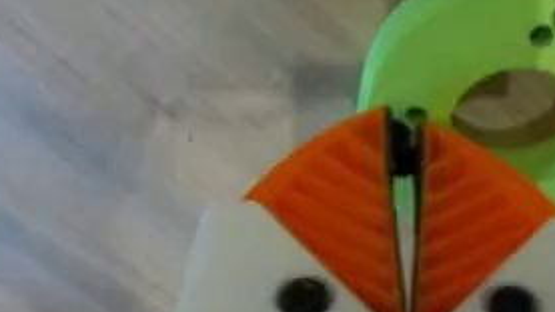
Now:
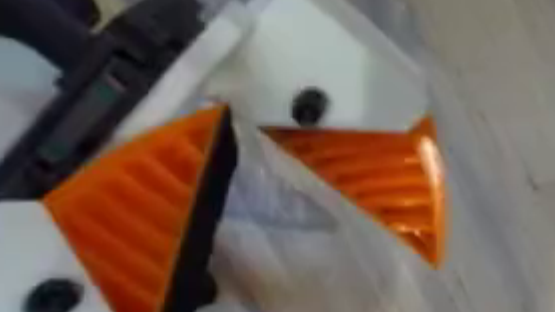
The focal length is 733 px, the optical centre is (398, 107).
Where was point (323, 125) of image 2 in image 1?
moved
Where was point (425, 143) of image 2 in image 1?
moved
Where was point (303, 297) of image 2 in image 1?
out of view
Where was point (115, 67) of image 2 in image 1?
moved
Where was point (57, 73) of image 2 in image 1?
out of view
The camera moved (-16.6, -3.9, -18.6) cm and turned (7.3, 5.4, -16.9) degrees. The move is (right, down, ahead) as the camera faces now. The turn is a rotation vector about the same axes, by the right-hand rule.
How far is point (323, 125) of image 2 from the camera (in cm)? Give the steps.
Same point in image 1: it moved, so can't triangulate
Depth ≈ 20.3 cm
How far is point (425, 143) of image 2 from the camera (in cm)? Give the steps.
Same point in image 1: it moved, so can't triangulate
Depth ≈ 21.1 cm
